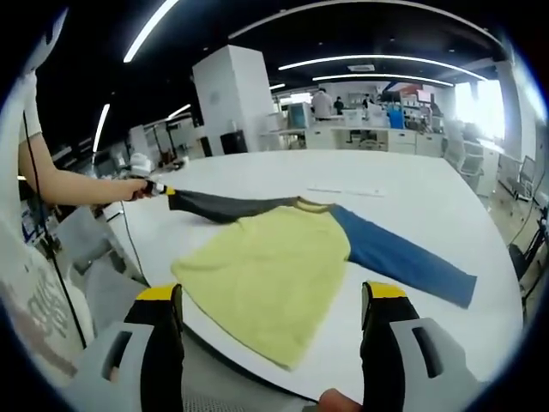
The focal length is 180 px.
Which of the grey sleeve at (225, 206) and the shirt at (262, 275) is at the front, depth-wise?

the shirt

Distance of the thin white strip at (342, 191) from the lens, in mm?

600 millimetres

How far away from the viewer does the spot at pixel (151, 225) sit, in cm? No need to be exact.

66 centimetres

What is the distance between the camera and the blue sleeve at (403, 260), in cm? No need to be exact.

29 centimetres

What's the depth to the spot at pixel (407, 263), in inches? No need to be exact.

11 inches

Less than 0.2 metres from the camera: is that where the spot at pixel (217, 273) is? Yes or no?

no

